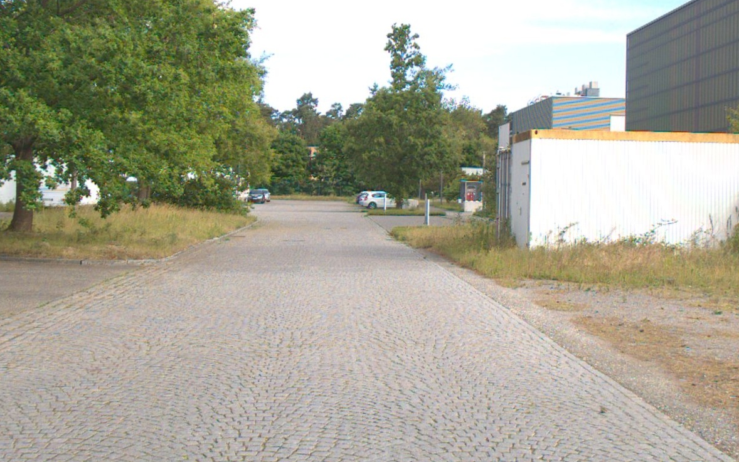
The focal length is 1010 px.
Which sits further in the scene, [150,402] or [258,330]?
[258,330]

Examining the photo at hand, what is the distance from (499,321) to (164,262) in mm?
11452

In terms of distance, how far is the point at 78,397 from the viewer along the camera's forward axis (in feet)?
25.0

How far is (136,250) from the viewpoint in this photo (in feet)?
75.1

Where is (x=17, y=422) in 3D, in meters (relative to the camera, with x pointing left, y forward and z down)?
(2.38, 6.90, 1.24)

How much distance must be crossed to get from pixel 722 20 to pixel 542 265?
29.5 metres

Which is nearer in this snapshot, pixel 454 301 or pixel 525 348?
pixel 525 348

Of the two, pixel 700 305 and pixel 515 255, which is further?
pixel 515 255

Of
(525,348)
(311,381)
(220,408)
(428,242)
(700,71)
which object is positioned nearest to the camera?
(220,408)

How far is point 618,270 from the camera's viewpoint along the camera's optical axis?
1837 cm

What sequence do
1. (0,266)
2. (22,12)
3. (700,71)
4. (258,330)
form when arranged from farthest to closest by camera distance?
(700,71), (22,12), (0,266), (258,330)

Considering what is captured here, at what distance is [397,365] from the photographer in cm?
924

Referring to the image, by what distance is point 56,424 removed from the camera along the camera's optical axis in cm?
677

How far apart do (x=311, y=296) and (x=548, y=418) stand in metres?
8.49

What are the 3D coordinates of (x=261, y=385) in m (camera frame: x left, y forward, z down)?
(0.86, 8.08, 1.17)

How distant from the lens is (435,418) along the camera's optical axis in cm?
697

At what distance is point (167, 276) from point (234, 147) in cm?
2924

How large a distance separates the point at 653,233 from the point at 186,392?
52.4 ft

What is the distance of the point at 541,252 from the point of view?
20.2 m

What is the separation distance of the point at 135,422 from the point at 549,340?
529cm

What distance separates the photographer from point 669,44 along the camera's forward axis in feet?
169

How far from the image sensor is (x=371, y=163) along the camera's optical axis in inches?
2962

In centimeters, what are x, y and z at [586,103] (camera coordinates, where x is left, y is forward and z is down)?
(-1699, 7905, -951)
